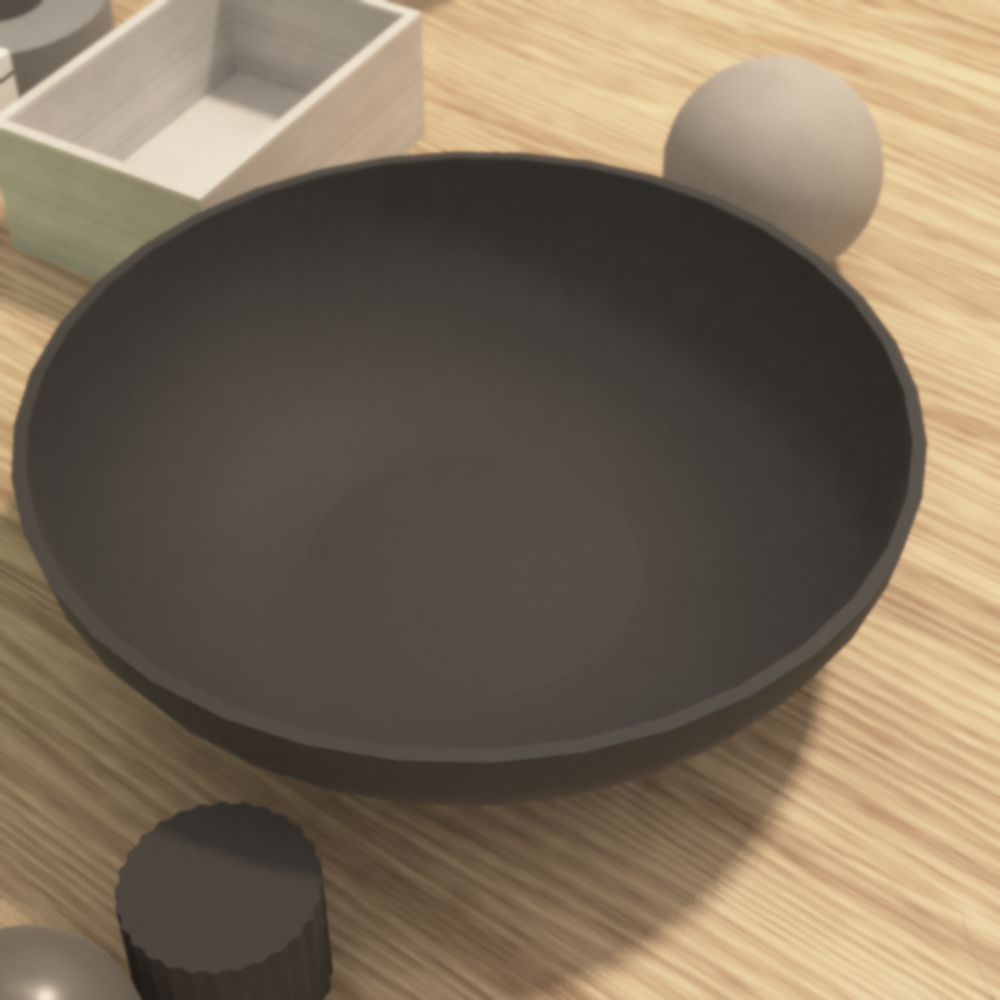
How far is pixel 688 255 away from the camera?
477mm

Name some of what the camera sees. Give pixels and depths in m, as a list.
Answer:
- cap [225,908]: 0.354 m
- tray [201,116]: 0.583 m

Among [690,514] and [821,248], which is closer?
[690,514]

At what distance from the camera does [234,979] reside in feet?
1.137

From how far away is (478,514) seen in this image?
46.1 centimetres

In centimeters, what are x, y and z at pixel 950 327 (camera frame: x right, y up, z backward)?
(11.6, 4.4, -51.6)

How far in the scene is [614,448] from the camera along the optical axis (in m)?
0.475

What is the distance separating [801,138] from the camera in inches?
19.29

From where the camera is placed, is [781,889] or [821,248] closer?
[781,889]

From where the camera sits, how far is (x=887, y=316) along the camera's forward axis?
520 millimetres

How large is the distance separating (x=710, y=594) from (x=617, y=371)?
0.070 m

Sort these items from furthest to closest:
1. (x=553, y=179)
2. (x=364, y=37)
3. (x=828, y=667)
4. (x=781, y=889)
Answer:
(x=364, y=37)
(x=553, y=179)
(x=828, y=667)
(x=781, y=889)

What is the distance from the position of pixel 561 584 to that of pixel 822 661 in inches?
3.35

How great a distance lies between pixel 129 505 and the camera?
0.440 meters

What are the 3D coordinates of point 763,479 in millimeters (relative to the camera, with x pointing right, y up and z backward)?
(60, 5, -454)

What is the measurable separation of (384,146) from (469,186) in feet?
0.272

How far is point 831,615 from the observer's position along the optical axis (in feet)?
1.329

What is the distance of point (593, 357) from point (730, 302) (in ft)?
0.119
